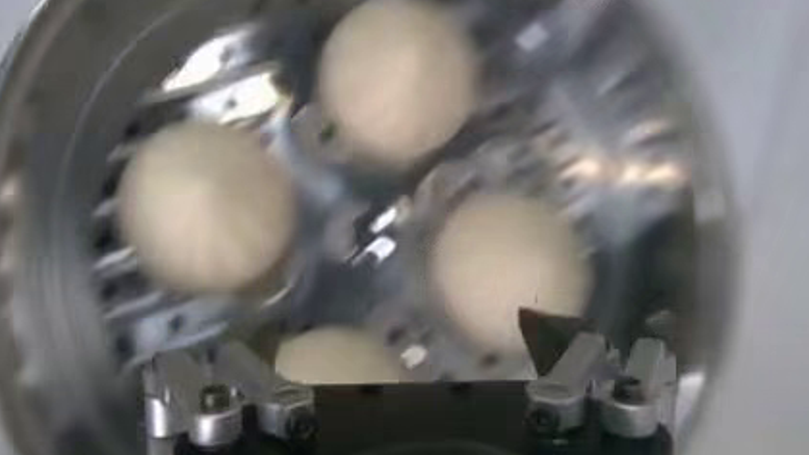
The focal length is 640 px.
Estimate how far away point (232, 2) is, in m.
0.305
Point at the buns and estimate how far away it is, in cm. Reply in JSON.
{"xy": [401, 76], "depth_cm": 26.9}
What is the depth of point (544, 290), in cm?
27.6
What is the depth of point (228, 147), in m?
0.256
